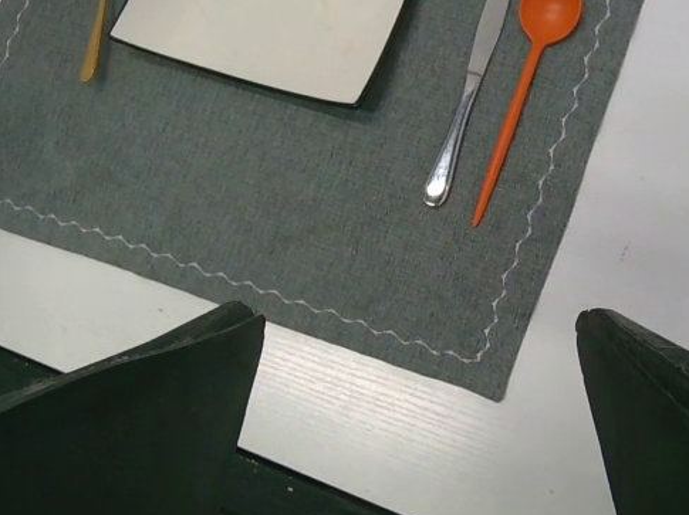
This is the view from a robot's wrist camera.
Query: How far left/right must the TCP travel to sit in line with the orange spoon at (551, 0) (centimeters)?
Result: right: 9 cm
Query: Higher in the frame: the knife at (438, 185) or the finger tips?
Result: the knife at (438, 185)
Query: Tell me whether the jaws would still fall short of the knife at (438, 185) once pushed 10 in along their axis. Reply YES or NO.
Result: NO
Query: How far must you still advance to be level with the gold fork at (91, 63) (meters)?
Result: 0.31 m
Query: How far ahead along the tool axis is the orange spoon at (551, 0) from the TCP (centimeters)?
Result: 28 cm
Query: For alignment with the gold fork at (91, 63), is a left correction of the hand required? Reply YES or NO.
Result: YES
